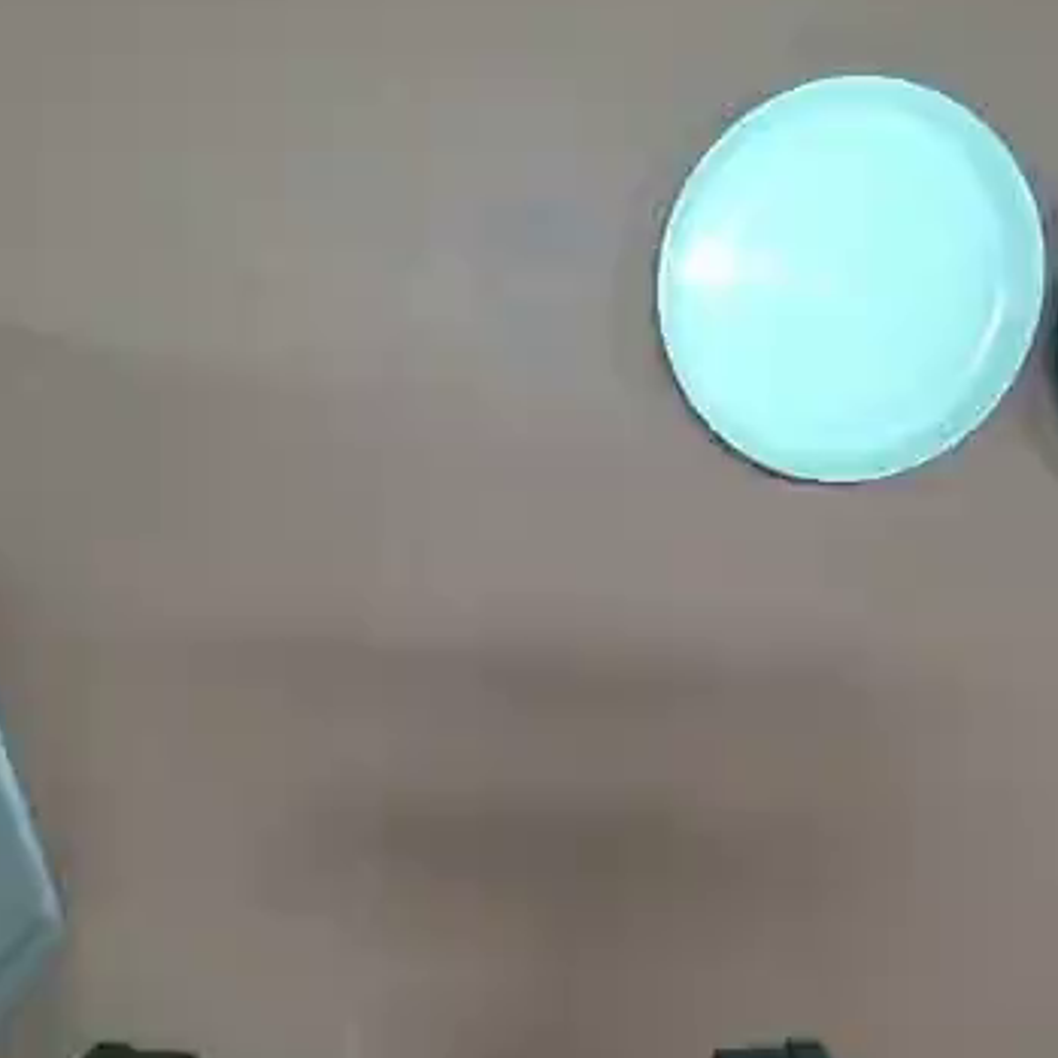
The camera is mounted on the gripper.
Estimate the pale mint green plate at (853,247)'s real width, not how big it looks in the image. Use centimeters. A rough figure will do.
19 cm
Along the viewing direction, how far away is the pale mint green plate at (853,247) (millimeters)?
566 mm
